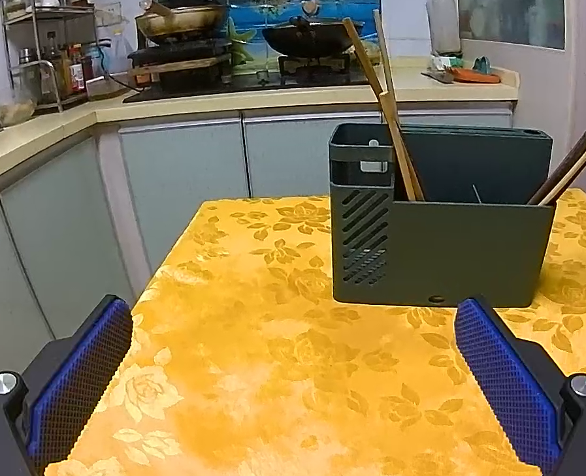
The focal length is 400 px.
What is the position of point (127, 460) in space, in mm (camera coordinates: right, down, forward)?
(-119, 167, 246)

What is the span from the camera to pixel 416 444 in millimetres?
250

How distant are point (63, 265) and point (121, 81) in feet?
2.329

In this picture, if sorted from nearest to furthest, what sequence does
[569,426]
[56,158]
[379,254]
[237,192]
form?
[569,426] < [379,254] < [56,158] < [237,192]

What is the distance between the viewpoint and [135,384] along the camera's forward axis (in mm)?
315

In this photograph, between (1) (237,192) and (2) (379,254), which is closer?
(2) (379,254)

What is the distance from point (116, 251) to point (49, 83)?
1.969 feet

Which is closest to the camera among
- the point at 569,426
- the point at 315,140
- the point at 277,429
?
the point at 569,426

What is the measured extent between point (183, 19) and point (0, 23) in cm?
66.5

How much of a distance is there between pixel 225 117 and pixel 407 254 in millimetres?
785

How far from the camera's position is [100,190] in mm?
1102

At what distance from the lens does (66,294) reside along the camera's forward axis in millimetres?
914

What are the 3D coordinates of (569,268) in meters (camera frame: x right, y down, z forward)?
(0.329, 0.047, 0.399)

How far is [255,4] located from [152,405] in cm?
146.1

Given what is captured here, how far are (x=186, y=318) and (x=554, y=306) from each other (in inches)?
14.92

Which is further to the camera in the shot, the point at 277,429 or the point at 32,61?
the point at 32,61

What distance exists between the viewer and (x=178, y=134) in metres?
1.038

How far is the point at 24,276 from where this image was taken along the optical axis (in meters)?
0.742

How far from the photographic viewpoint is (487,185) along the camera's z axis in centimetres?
35.1

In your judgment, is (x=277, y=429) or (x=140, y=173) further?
(x=140, y=173)

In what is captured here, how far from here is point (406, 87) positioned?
96.8 cm

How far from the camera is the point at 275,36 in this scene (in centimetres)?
108.3

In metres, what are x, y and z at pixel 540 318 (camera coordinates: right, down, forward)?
(0.243, 0.087, 0.339)
